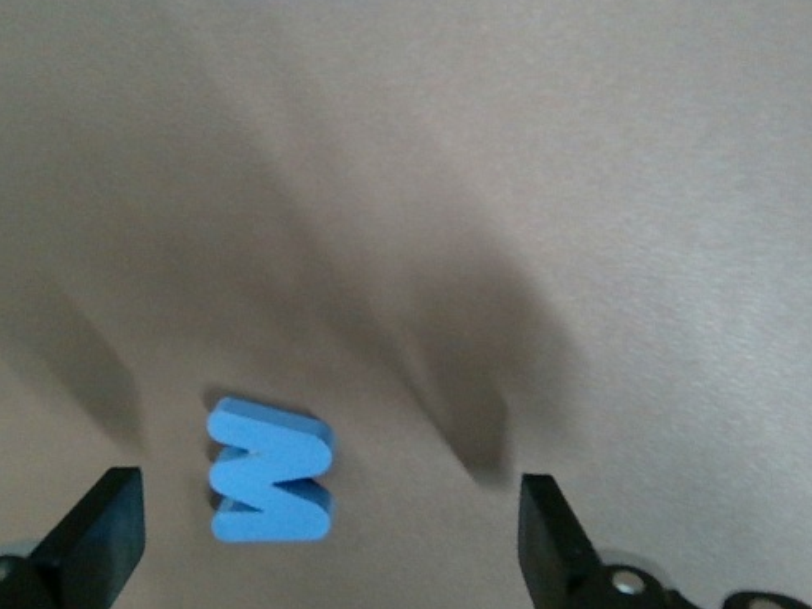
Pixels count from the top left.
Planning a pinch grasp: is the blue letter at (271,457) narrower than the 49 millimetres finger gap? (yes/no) yes
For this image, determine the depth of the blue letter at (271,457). approximately 160 millimetres
